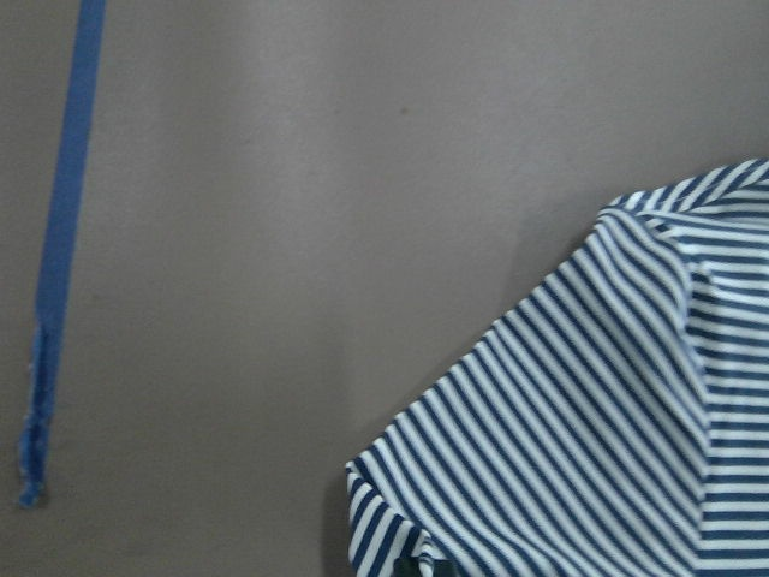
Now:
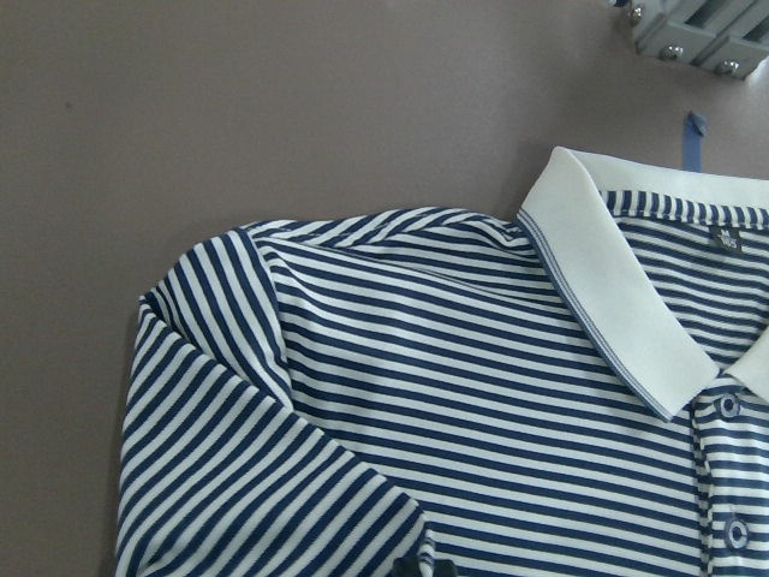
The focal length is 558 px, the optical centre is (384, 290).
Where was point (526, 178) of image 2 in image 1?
out of view
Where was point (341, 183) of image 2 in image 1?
[662, 148]
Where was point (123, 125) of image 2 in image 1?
[459, 122]
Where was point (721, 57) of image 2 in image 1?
out of view
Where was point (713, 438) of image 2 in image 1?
out of view
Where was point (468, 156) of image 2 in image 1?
[759, 105]
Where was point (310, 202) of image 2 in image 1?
[641, 171]
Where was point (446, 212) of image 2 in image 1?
[767, 162]
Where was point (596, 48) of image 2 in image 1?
out of view
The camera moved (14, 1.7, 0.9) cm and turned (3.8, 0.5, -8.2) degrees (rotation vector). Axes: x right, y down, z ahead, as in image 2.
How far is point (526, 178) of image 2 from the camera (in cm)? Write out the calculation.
In image 1: out of view, so can't triangulate
Depth: about 25.2 cm
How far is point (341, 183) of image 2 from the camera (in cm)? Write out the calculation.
In image 1: (662, 148)
Lens distortion: small
Without the rotation = (662, 148) rotated by (-3.8, -0.5, 8.2) degrees = (667, 227)
Parallax in x = 667 - 341 = 326 px
Pixels from centre = 667 - 384 = 283 px
Depth = (focal length * move right - pixels from centre * move ahead) / parallax = (558 * 14 - 283 * 0.9) / 326 = (7812 - 254.7) / 326 = 7557.3 / 326 = 23.2 cm
